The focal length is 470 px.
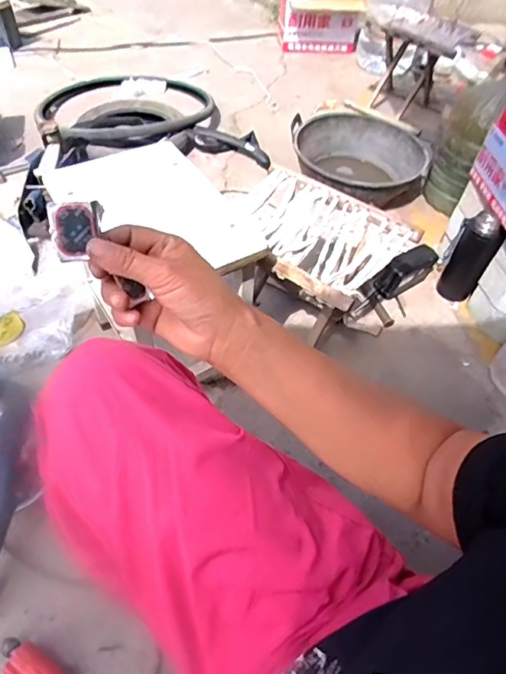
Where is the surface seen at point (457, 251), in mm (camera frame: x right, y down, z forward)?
(461, -192, 1058)

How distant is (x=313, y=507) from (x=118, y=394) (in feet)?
0.70

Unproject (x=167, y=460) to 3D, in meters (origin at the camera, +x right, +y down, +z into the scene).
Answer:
(-0.069, 0.099, 0.377)

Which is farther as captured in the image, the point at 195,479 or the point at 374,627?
the point at 195,479

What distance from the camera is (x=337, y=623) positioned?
41.0cm

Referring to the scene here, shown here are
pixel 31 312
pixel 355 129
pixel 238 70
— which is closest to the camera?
pixel 31 312

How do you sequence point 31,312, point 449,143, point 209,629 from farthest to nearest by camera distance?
point 449,143 → point 31,312 → point 209,629

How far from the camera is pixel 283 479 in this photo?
434 millimetres

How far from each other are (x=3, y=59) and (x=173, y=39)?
27.33 inches

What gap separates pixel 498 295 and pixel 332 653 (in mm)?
931

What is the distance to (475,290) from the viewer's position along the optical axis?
3.498 feet

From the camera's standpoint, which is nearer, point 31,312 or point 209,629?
point 209,629

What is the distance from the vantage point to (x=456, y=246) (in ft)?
3.50

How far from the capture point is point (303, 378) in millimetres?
360

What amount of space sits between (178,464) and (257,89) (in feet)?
5.60

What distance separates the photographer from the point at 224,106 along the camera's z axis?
169.0 centimetres

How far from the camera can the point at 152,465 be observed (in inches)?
14.70

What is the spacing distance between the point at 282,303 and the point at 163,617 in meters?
0.76

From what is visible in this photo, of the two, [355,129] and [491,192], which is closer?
[491,192]

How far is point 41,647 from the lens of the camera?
66.4 cm

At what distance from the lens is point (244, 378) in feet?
1.20

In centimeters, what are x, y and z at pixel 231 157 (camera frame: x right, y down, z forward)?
(-6.7, -54.8, 143.5)

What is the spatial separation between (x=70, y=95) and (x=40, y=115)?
0.21m
